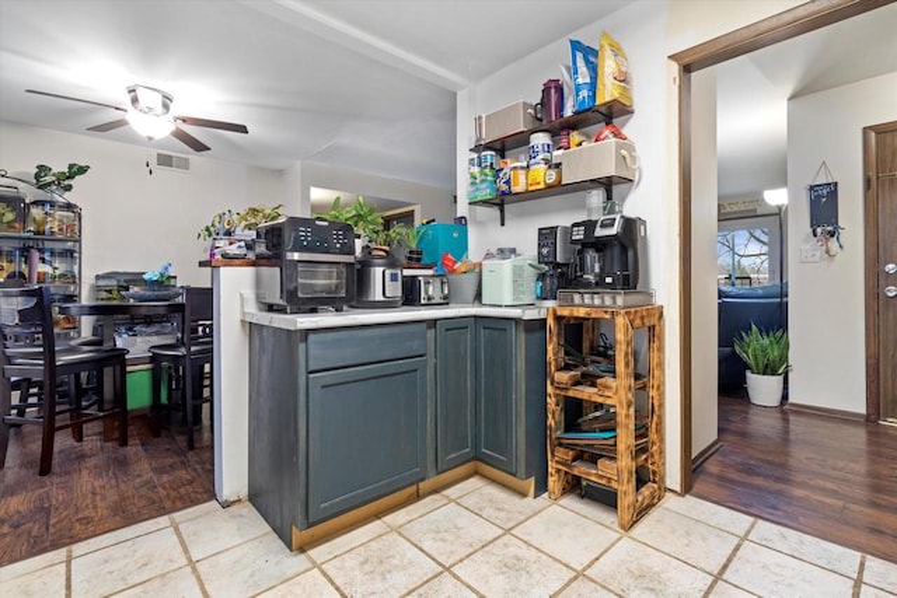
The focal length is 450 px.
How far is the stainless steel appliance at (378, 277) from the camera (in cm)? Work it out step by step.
Edges: (378, 255), (378, 308)
Physical size ≈ 24.5 cm
Apparent size = 308 − 255 = 53 px
Distance = focal length × physical size / apparent size = 450 × 24.5 / 53 = 208.0 cm
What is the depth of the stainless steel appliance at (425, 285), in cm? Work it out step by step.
Edges: (402, 287), (448, 287)
Physical size ≈ 23.4 cm
Apparent size = 448 − 402 = 46 px
Distance = focal length × physical size / apparent size = 450 × 23.4 / 46 = 228.9 cm
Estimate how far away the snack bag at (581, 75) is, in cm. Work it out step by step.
Edges: (578, 40), (583, 111)
Physical size ≈ 34.7 cm
Apparent size = √((583 − 578)² + (111 − 40)²) = 71 px
Distance = focal length × physical size / apparent size = 450 × 34.7 / 71 = 219.9 cm
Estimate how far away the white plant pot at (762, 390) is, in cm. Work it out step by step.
Edges: (746, 387), (783, 387)
Physical size ≈ 29.8 cm
Apparent size = 783 − 746 = 37 px
Distance = focal length × physical size / apparent size = 450 × 29.8 / 37 = 362.4 cm
